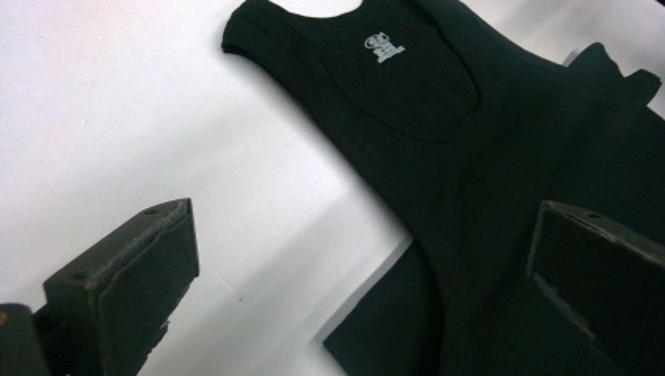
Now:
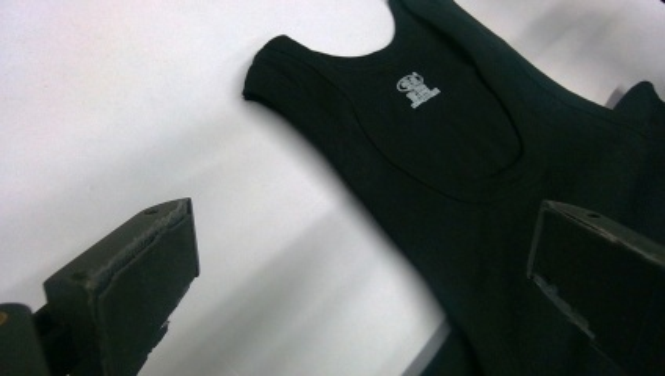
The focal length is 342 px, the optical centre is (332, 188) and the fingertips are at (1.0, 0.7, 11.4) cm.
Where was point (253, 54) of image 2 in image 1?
[231, 10]
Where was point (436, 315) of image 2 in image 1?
[399, 233]
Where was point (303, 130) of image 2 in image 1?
[277, 77]
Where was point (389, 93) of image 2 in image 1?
[357, 49]
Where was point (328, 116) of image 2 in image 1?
[300, 66]
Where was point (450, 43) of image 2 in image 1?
[416, 7]
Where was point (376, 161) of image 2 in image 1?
[344, 105]
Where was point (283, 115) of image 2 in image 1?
[259, 64]
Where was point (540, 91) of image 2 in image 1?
[498, 50]
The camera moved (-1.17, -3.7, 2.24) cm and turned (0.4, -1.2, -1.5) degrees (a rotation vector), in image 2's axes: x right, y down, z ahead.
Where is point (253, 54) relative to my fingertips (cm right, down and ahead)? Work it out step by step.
In image 1: (231, 10)
Lens distortion: small
Corrected for the turn = (231, 10) rotated by (-0.4, 1.2, 1.5) degrees = (244, 12)
Parallax in y = 12 - 54 = -42 px
Pixels from centre = 12 - 188 = -176 px
Depth = (focal length · move down - pixels from centre · move ahead) / parallax = (342 · (-3.7) - (-176) · 2.24) / (-42) = (-1265.4 - (-394.24)) / (-42) = -871.16 / (-42) = 20.7 cm
Right of the camera = (x - centre x) · depth / focal length = (253 - 332) · 20.7 / 342 = -4.8 cm
Down from the camera = (y - centre y) · depth / focal length = (54 - 188) · 20.7 / 342 = -8.1 cm
Offset = (right, down, depth) - fingertips = (-4.8, -8.1, 20.7) - (1.0, 0.7, 11.4) = (-5.8, -8.8, 9.3) cm
Would closing now pinch that exact spot? no
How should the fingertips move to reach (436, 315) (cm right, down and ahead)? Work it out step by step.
In image 1: (399, 233)
Lens distortion: small
Corrected for the turn = (399, 233) rotated by (-0.4, 1.2, 1.5) degrees = (405, 237)
Parallax in y = 237 - 315 = -78 px
Pixels from centre = 237 - 188 = 49 px
Depth = (focal length · move down - pixels from centre · move ahead) / parallax = (342 · (-3.7) - 49 · 2.24) / (-78) = (-1265.4 - 109.76) / (-78) = -1375.16 / (-78) = 17.6 cm
Right of the camera = (x - centre x) · depth / focal length = (436 - 332) · 17.6 / 342 = 5.4 cm
Down from the camera = (y - centre y) · depth / focal length = (315 - 188) · 17.6 / 342 = 6.5 cm
Offset = (right, down, depth) - fingertips = (5.4, 6.5, 17.6) - (1.0, 0.7, 11.4) = (4.4, 5.8, 6.2) cm
Would closing now pinch that exact spot? no
